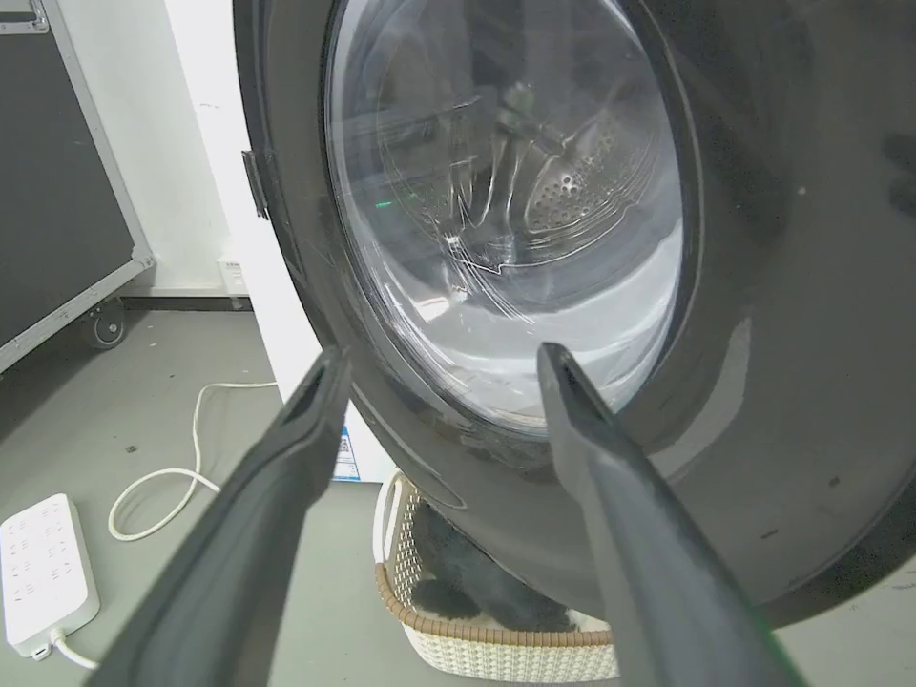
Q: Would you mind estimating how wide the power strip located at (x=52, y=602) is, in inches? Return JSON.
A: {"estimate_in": 4.5}
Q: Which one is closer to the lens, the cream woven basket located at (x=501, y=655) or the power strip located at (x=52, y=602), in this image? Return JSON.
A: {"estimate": "cream woven basket"}
